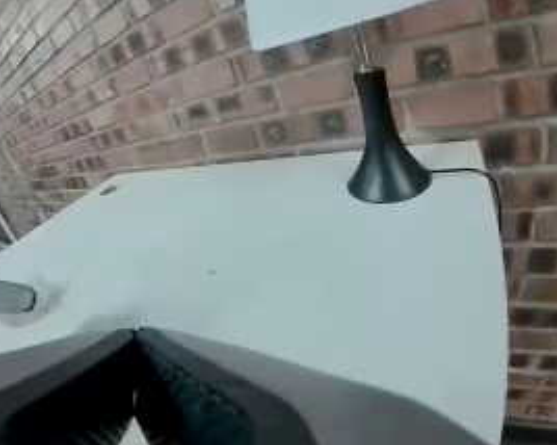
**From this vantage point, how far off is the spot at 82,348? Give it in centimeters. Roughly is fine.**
8 cm.

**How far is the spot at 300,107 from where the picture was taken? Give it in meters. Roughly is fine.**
0.50 m.

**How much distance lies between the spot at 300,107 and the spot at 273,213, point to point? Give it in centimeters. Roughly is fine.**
19 cm.

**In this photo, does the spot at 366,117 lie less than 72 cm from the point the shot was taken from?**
Yes.

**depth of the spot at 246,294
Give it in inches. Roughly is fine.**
12 in.

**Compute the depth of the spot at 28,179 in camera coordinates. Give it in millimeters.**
1137 mm.

